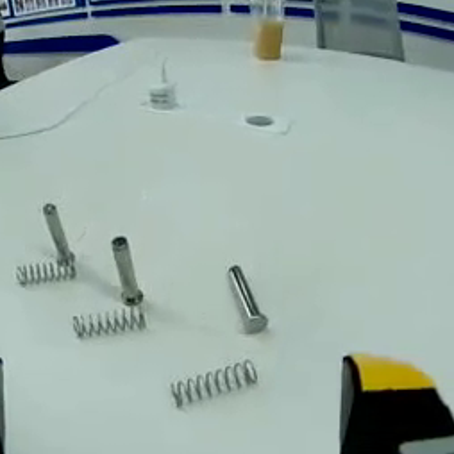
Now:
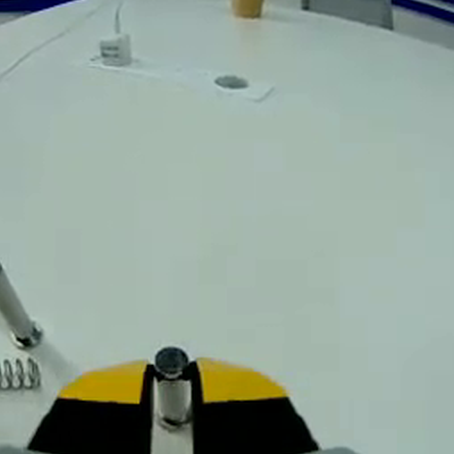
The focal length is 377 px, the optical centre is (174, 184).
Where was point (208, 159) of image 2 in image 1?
[246, 180]
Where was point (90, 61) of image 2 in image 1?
[141, 106]
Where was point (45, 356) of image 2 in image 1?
[148, 309]
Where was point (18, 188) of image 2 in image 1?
[106, 205]
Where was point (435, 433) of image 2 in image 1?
[416, 349]
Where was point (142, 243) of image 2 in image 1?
[206, 237]
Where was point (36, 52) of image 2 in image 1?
[90, 97]
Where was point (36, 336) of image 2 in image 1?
[139, 297]
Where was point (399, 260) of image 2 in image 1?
[387, 241]
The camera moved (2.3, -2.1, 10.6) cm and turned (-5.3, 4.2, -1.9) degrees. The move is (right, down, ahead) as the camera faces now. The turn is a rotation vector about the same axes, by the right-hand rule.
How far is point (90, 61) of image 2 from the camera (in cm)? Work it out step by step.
Same point in image 1: (141, 106)
Lens distortion: too large to triangulate
Depth ≈ 51.8 cm
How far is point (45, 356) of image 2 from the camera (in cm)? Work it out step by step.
Same point in image 1: (148, 309)
Lens distortion: too large to triangulate
Depth ≈ 16.7 cm
